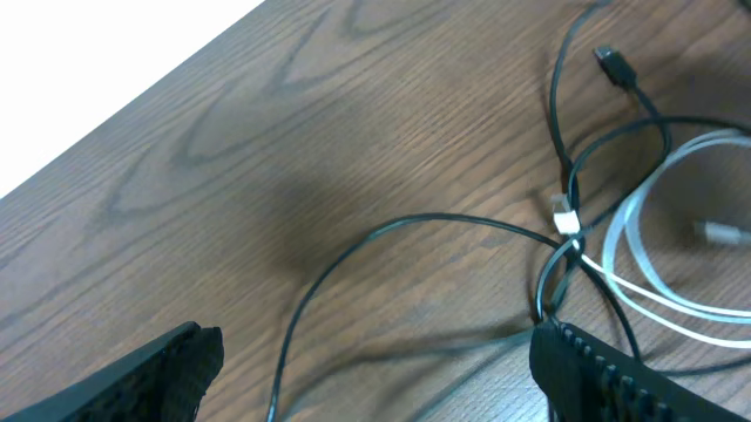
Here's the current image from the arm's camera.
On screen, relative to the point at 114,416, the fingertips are higher.
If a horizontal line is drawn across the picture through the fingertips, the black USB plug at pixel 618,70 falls above it.
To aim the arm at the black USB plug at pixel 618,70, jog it 0.20 metres right and 0.04 metres up.
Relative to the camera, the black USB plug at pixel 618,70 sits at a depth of 0.31 metres.
